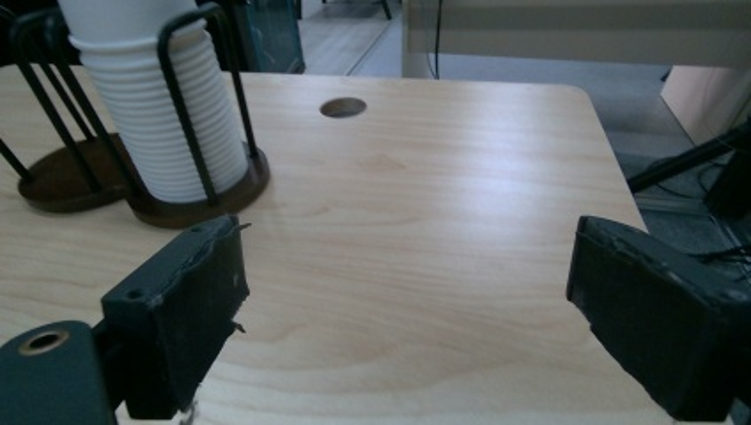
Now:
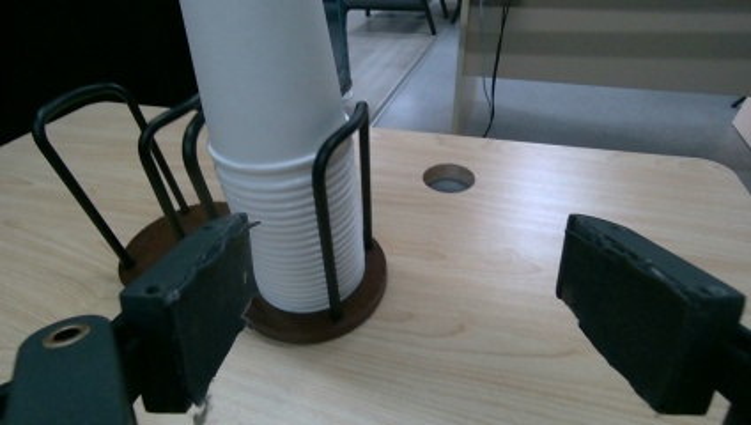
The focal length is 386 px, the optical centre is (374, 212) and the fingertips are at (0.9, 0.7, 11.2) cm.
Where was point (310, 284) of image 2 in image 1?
[182, 171]
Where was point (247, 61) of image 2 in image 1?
out of view
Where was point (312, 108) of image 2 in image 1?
out of view
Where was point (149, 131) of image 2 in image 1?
[17, 28]
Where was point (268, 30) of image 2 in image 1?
out of view
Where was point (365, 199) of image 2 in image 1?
[241, 103]
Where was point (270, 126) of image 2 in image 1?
[112, 6]
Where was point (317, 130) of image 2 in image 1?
[159, 13]
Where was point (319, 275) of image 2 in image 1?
[188, 162]
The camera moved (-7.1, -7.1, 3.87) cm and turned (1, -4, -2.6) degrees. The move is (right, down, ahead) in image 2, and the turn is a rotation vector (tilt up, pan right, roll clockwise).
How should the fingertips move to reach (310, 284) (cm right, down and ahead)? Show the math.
In image 1: (182, 171)
Lens distortion: small
Corrected for the turn = (182, 171) rotated by (-1, 4, 2.6) degrees = (217, 171)
Parallax in y = 171 − 284 = -113 px
Pixels from centre = 171 − 212 = -41 px
Depth = (focal length × move down − pixels from centre × move ahead) ÷ parallax = (386 × (-7.1) − (-41) × 3.87) ÷ (-113) = (-2740.6 − (-158.67)) ÷ (-113) = -2581.93 ÷ (-113) = 22.8 cm
Right of the camera = (x − centre x) × depth ÷ focal length = (310 − 374) × 22.8 ÷ 386 = -3.8 cm
Down from the camera = (y − centre y) × depth ÷ focal length = (284 − 212) × 22.8 ÷ 386 = 4.3 cm
From the fingertips = (right, down, depth) − fingertips = (-3.8, 4.3, 22.8) − (0.9, 0.7, 11.2) = (-4.7, 3.6, 11.6) cm
Would closing now pinch that exact spot? no
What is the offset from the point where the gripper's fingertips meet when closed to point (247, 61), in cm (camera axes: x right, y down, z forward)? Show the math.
In image 1: out of view, so can't triangulate
Depth by eye ≈ 15.4 cm
Right of the camera = (x − centre x) × depth ÷ focal length = (247 − 374) × 15.4 ÷ 386 = -5.1 cm
Down from the camera = (y − centre y) × depth ÷ focal length = (61 − 212) × 15.4 ÷ 386 = -6.0 cm
From the fingertips = (right, down, depth) − fingertips = (-5.1, -6.0, 15.4) − (0.9, 0.7, 11.2) = (-6.0, -6.7, 4.2) cm
Would closing now pinch that exact spot? no
